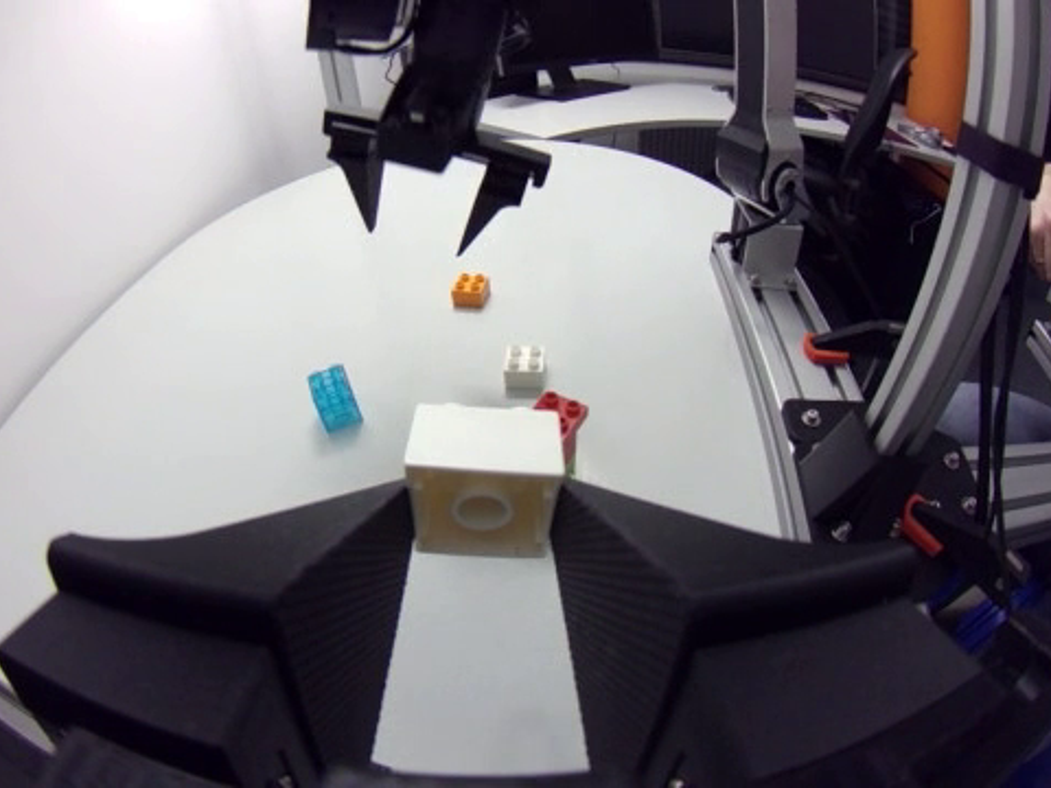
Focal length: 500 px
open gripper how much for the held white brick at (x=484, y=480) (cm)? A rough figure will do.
3 centimetres
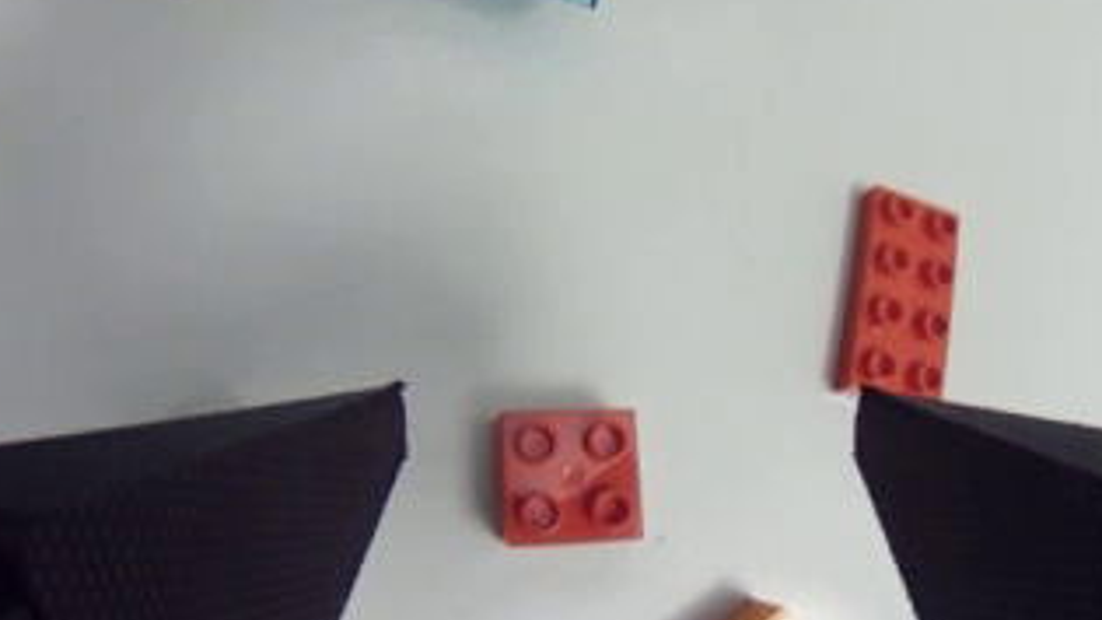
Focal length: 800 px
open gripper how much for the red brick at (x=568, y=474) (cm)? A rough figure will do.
3 centimetres
